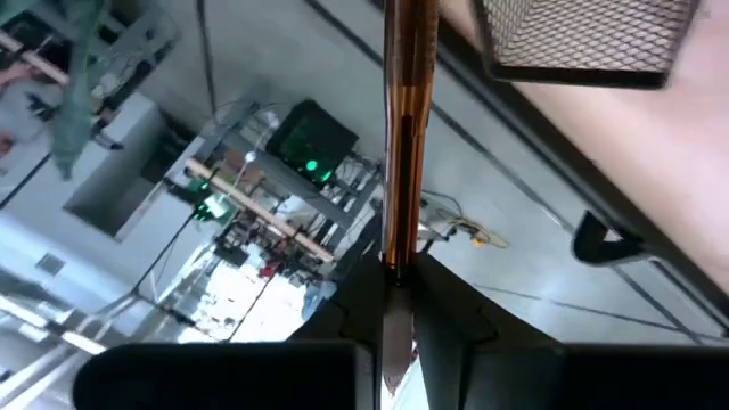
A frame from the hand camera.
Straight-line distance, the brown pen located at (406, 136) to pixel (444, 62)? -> About 0.20 meters
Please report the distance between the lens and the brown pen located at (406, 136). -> About 0.09 meters
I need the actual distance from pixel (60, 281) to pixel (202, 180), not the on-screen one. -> About 2.88 meters
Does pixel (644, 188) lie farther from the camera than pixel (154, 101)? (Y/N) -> N
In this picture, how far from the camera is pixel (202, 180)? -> About 2.68 meters
